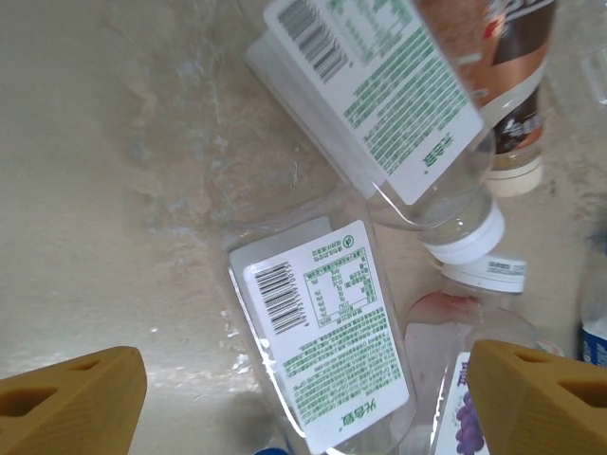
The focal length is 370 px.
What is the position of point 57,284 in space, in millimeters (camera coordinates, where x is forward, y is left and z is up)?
(150, 99, -25)

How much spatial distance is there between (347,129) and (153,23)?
0.294 ft

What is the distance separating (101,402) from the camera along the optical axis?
0.08 meters

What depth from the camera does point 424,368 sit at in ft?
0.63

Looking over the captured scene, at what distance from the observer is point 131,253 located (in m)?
0.16

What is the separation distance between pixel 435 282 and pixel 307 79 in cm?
14.6

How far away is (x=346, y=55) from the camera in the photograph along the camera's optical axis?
0.14m

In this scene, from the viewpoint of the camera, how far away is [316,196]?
0.18 meters

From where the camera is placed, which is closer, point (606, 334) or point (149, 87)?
point (149, 87)

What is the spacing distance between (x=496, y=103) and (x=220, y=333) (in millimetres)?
169

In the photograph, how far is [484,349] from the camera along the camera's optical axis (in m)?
0.09

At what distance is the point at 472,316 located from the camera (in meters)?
0.19

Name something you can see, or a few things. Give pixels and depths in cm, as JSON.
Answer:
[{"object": "flat-lying white-green-labelled bottle", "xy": [322, 346], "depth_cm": 15.3}]

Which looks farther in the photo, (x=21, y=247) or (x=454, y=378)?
(x=454, y=378)

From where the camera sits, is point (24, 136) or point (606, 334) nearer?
point (24, 136)

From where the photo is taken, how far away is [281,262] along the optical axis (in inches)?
5.43

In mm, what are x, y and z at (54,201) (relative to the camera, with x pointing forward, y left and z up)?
(145, 97, 9)

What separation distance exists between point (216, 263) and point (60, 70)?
98 mm
